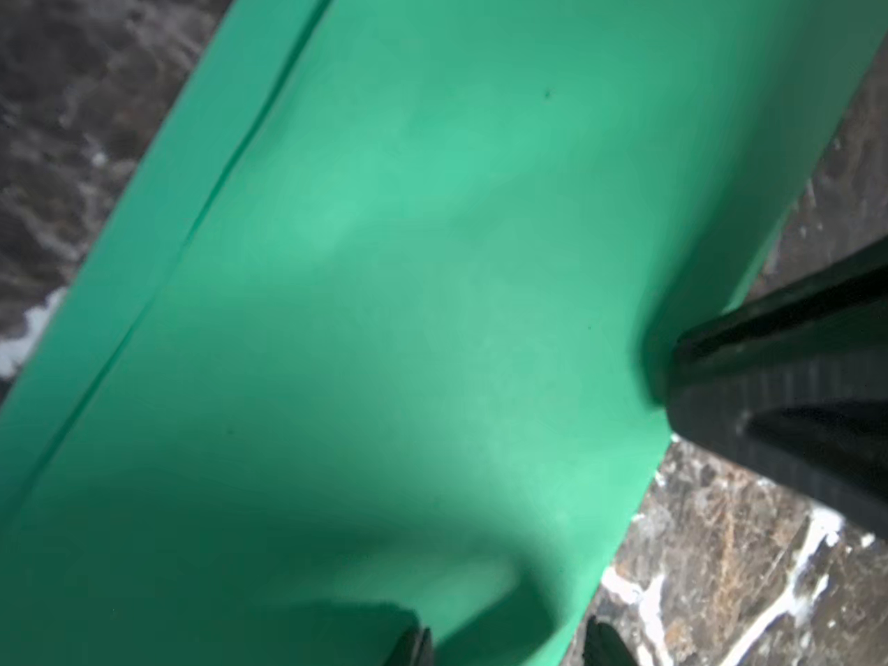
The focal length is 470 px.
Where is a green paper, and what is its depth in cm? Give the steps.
Pixel: (328, 427)
Opposite edges: (98, 246), (628, 520)
Size in pixels = sqrt((628 - 98)**2 + (520 - 246)**2) = 597 px
Physical size ~ 10.9 cm
Depth = focal length * physical size / size in pixels = 470 * 10.9 / 597 = 8.6 cm
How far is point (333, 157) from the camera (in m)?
0.073
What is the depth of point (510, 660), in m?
0.104
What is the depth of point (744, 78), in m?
0.100
